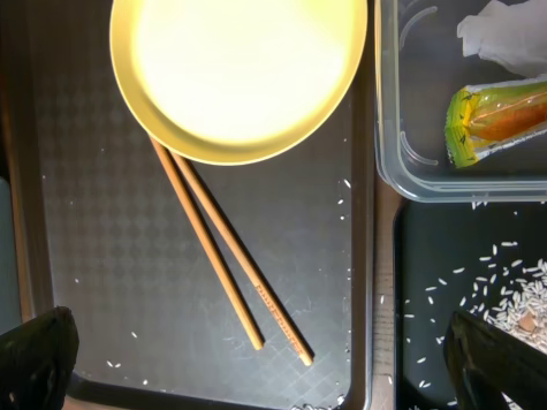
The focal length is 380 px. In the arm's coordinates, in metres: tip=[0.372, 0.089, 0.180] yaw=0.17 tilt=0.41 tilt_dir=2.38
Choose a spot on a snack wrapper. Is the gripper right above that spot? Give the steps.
Snack wrapper: pixel (503, 113)
Going straight down, the gripper lands at: (321, 228)
Offset right in the image ≈ 0.107 m
Offset up in the image ≈ 0.077 m
Image right, in the arm's axes = (cos(yaw), sin(yaw)) = (cos(0.17), sin(0.17)) = (0.986, 0.169)
Image up, in the arm's axes = (-sin(yaw), cos(yaw)) = (-0.169, 0.986)
Move = offset right × image right + offset up × image up = 0.107 × (0.986, 0.169) + 0.077 × (-0.169, 0.986) = (0.092, 0.094) m
New position = tip + move = (0.372, 0.089) + (0.092, 0.094) = (0.464, 0.183) m
Length of the move = √(0.092² + 0.094²) = 0.132 m
Lined up (within 0.02 m)? 0.132 ≥ 0.02, so no
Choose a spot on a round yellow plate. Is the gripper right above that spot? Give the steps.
Round yellow plate: pixel (234, 68)
Going straight down, the gripper lands at: (321, 228)
Offset right in the image ≈ -0.066 m
Offset up in the image ≈ 0.118 m
Image right, in the arm's axes = (cos(yaw), sin(yaw)) = (cos(0.17), sin(0.17)) = (0.986, 0.169)
Image up, in the arm's axes = (-sin(yaw), cos(yaw)) = (-0.169, 0.986)
Move = offset right × image right + offset up × image up = -0.066 × (0.986, 0.169) + 0.118 × (-0.169, 0.986) = (-0.085, 0.105) m
New position = tip + move = (0.372, 0.089) + (-0.085, 0.105) = (0.287, 0.194) m
Length of the move = √((-0.085)² + 0.105²) = 0.135 m
Lined up (within 0.02 m)? 0.135 ≥ 0.02, so no
